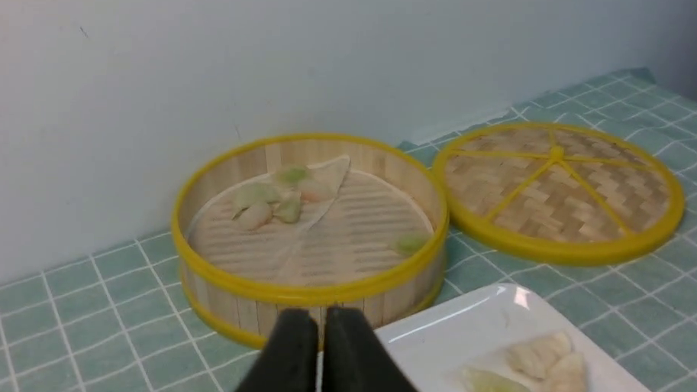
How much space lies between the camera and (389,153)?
2.340ft

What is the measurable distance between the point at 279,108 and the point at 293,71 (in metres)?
0.042

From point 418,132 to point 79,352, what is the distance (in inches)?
18.78

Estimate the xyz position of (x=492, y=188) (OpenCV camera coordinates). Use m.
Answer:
(0.151, -0.008, 0.740)

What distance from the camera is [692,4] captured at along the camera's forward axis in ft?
3.436

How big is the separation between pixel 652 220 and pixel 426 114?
282 millimetres

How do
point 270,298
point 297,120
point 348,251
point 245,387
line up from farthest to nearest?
point 297,120
point 348,251
point 270,298
point 245,387

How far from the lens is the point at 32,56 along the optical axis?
1.831 ft

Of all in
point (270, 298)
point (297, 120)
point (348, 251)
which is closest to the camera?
point (270, 298)

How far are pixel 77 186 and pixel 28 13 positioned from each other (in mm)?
173

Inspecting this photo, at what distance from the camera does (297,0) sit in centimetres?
67.3

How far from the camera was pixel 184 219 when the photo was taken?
0.630 m

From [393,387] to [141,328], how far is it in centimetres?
55.9

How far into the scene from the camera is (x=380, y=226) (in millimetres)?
665

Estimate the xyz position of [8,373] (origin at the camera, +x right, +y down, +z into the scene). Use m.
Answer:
(-0.284, 0.148, 0.564)

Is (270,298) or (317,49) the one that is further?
(317,49)

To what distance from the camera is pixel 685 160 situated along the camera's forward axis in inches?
33.51

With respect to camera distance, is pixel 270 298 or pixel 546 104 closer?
pixel 270 298

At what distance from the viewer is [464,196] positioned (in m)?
0.734

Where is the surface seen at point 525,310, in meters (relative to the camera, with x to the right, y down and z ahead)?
(0.149, 0.097, 0.597)

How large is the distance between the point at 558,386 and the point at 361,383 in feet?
1.580

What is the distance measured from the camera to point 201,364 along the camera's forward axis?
57.1 centimetres

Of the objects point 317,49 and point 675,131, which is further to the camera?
point 675,131
